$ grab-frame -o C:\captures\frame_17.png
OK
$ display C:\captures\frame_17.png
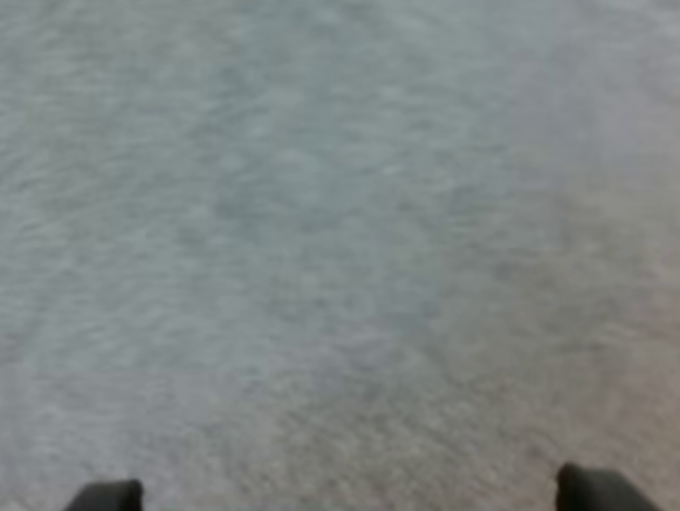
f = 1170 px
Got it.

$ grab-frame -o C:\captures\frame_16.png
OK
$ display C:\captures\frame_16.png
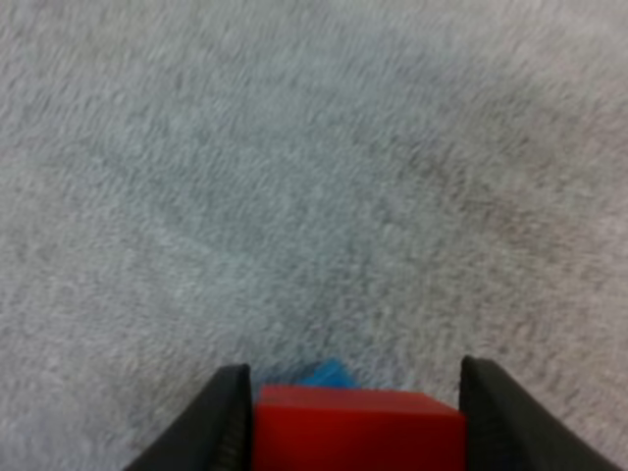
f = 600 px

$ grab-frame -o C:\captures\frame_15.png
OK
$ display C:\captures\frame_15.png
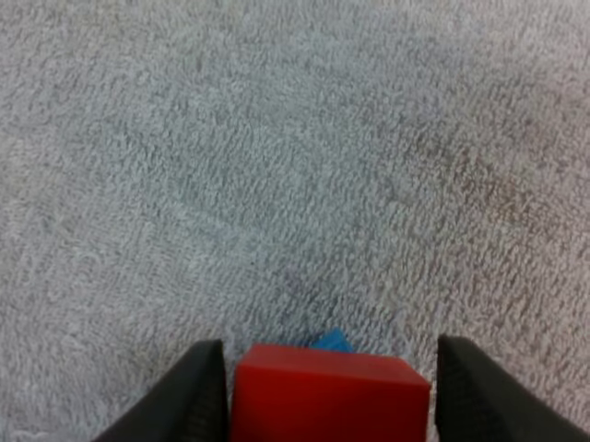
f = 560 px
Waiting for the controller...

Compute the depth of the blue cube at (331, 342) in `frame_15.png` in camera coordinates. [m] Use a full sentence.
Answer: Looking through the camera, the blue cube at (331, 342) in `frame_15.png` is about 0.171 m away.
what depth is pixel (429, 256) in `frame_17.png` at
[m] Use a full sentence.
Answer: In camera coordinates, pixel (429, 256) in `frame_17.png` has a depth of 0.244 m.
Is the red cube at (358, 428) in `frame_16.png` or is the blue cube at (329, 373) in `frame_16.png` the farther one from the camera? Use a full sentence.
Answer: Between the red cube at (358, 428) in `frame_16.png` and the blue cube at (329, 373) in `frame_16.png`, the object deeper in the scene is the blue cube.
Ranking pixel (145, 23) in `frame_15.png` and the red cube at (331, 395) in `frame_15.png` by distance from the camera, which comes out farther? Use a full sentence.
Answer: Comparing how far pixel (145, 23) in `frame_15.png` and the red cube at (331, 395) in `frame_15.png` are from the camera, the farther is pixel (145, 23) in `frame_15.png`.
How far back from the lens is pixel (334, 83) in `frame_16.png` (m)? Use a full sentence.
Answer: Measured from the camera, pixel (334, 83) in `frame_16.png` is 0.184 m away.
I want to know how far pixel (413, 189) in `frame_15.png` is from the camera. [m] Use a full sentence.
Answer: From the look of it, pixel (413, 189) in `frame_15.png` is 0.179 m from the camera.
